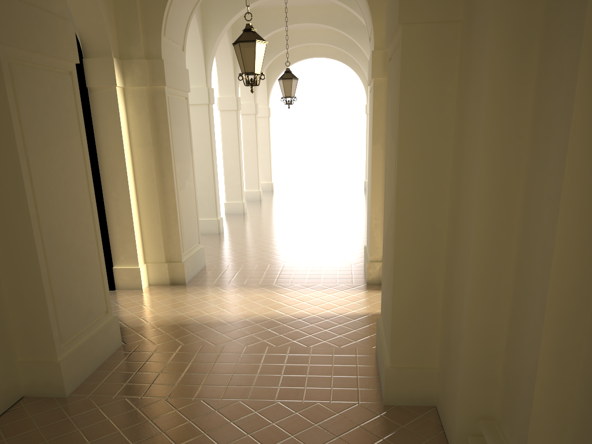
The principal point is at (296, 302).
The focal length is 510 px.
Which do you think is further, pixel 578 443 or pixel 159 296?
pixel 159 296

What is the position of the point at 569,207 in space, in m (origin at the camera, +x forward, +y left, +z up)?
(2.90, -1.57, 0.55)

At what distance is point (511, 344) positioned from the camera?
3.72 meters

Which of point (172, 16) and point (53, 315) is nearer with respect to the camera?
point (53, 315)

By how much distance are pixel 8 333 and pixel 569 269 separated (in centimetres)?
532

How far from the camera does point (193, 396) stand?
5.60 meters

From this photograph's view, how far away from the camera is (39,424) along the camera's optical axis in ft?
16.8

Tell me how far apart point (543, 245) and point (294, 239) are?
10.8 metres

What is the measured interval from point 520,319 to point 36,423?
4643 millimetres

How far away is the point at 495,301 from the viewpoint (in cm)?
389

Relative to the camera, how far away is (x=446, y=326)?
473 centimetres

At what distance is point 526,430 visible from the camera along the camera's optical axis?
3.41m

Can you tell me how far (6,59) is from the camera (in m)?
4.69

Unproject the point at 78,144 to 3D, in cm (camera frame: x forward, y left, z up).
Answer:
(598, 257, 187)

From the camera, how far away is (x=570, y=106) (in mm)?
2775

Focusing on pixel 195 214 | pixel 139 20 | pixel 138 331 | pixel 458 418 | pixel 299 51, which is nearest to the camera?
pixel 458 418

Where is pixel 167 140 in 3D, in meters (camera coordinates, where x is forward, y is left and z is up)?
(9.11, 2.30, 2.91)

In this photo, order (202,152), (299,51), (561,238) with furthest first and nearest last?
1. (299,51)
2. (202,152)
3. (561,238)

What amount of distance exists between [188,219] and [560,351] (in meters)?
8.22

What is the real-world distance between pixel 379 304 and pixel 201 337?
9.86 feet

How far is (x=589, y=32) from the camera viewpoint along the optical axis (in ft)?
8.59

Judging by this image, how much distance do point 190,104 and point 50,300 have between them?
10.00m

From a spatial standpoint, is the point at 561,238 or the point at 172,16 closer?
the point at 561,238
